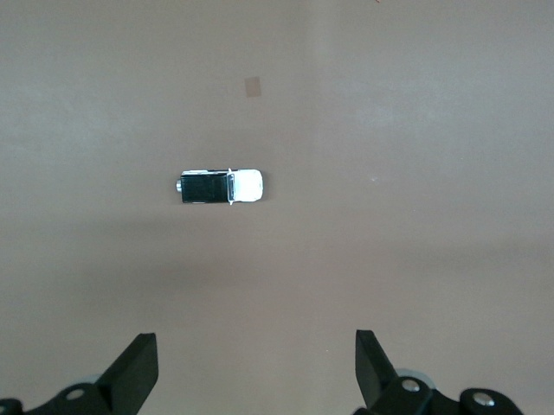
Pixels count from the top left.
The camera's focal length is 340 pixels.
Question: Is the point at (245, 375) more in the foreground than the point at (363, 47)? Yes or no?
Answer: No

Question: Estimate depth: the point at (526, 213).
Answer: The point at (526, 213) sits about 567 mm away.

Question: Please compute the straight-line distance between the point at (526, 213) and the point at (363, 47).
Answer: Just about 391 mm.

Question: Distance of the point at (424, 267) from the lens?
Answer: Roughly 581 mm from the viewpoint.

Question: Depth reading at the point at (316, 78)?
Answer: The depth is 528 mm.

